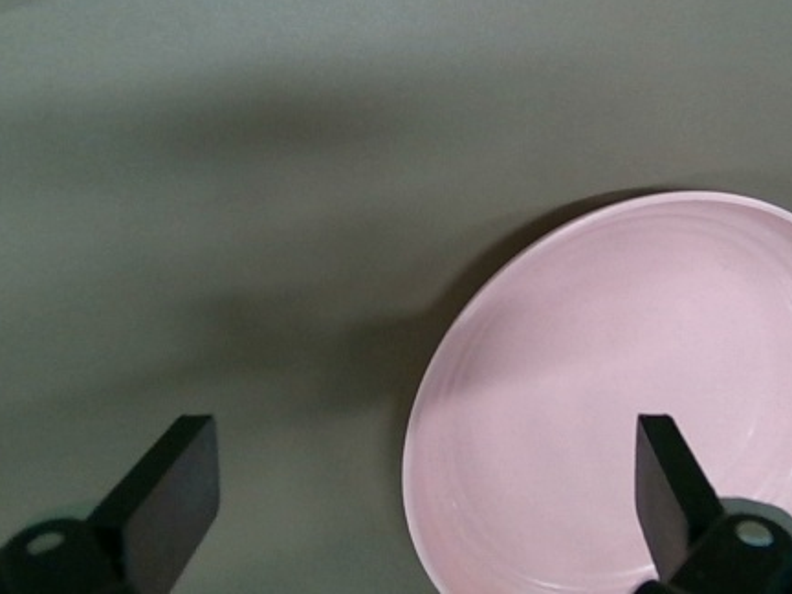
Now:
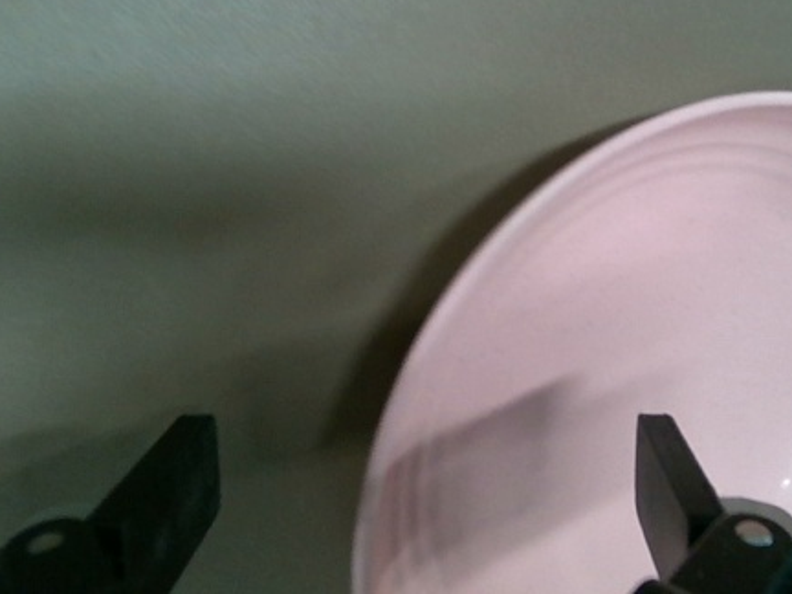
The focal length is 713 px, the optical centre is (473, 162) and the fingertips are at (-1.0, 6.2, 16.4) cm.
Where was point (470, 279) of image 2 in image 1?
[497, 283]
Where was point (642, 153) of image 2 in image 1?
[629, 215]
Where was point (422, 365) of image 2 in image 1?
[459, 339]
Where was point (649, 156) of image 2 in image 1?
[633, 218]
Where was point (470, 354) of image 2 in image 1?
[491, 336]
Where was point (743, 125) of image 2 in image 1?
[702, 207]
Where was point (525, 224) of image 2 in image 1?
[537, 255]
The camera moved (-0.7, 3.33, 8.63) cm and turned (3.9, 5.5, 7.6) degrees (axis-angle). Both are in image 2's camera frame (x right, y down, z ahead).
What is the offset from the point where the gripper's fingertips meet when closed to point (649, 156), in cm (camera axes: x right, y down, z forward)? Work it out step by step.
Same point in image 1: (633, 218)
Lens distortion: small
With the camera's turn undone = (633, 218) rotated by (-3.9, -5.5, -7.6) degrees = (572, 249)
Disparity in y = 249 - 156 = 93 px
Pixels from centre = 249 - 162 = 87 px
Depth = (focal length * move down - pixels from centre * move ahead) / disparity = (713 * 3.33 - 87 * 8.63) / 93 = (2374.29 - 750.81) / 93 = 1623.48 / 93 = 17.5 cm
Right of the camera = (x - centre x) * depth / focal length = (649 - 473) * 17.5 / 713 = 4.3 cm
Down from the camera = (y - centre y) * depth / focal length = (156 - 162) * 17.5 / 713 = -0.1 cm
From the fingertips = (right, down, depth) - fingertips = (4.3, -0.1, 17.5) - (-1.0, 6.2, 16.4) = (5.3, -6.3, 1.1) cm
Between the fingers? no
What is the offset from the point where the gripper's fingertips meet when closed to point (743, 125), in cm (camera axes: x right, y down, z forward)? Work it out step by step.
Same point in image 1: (702, 207)
Lens distortion: small
With the camera's turn undone = (702, 207) rotated by (-3.9, -5.5, -7.6) degrees = (637, 228)
Disparity in x = 637 - 743 = -106 px
Pixels from centre = 637 - 473 = 164 px
Depth = (focal length * move right - pixels from centre * move ahead) / disparity = (713 * (-0.7) - 164 * 8.63) / (-106) = (-499.1 - 1415.32) / (-106) = -1914.42 / (-106) = 18.1 cm
Right of the camera = (x - centre x) * depth / focal length = (743 - 473) * 18.1 / 713 = 6.9 cm
Down from the camera = (y - centre y) * depth / focal length = (125 - 162) * 18.1 / 713 = -0.9 cm
From the fingertips = (right, down, depth) - fingertips = (6.9, -0.9, 18.1) - (-1.0, 6.2, 16.4) = (7.9, -7.1, 1.7) cm
Between the fingers? no
